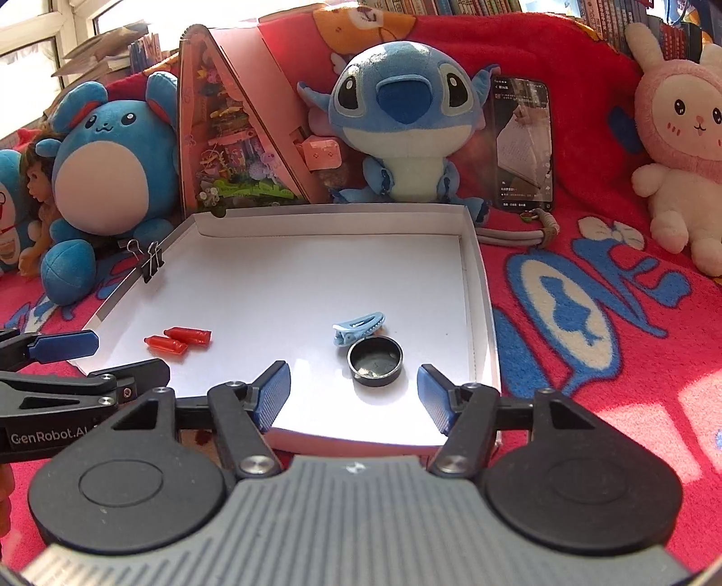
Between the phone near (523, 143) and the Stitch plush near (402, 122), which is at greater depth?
The phone, by depth.

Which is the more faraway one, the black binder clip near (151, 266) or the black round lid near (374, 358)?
Looks like the black binder clip.

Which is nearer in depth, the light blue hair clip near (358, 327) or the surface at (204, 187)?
Pretty sure it's the light blue hair clip near (358, 327).

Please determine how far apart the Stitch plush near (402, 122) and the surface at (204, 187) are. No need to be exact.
About 0.24 m apart.

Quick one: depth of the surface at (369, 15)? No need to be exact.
Estimated at 0.30 m.

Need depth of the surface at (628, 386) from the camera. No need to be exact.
Close to 0.16 m.

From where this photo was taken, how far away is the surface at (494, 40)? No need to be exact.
It's 0.30 m away.

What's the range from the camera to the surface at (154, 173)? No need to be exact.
Estimated at 0.33 m.

